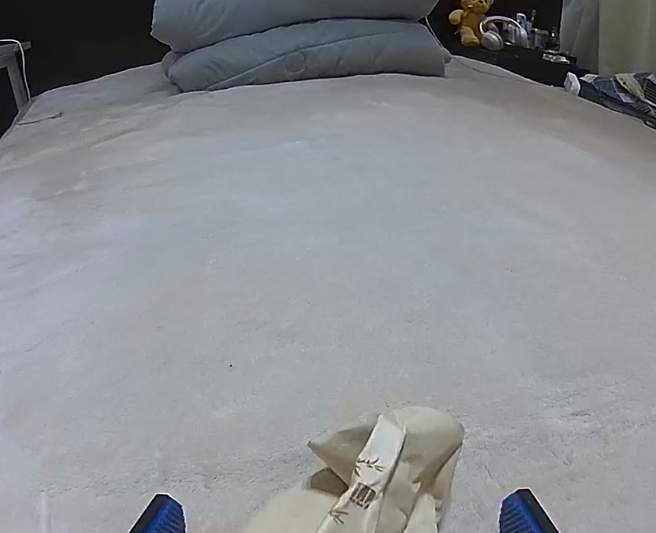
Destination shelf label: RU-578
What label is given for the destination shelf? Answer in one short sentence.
The destination shelf label is RU-578.
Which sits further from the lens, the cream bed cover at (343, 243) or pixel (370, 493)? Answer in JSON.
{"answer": "cream bed cover at (343, 243)"}
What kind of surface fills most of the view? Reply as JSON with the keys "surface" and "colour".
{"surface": "bed", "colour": "off-white"}
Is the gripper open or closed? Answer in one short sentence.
The gripper is open.
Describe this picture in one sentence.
A crumpled cream cloth-like item with a brown printed design lies on a pale bed between two blue gripper tips, with folded grey bedding at the far end and a teddy bear and headphones in the background.
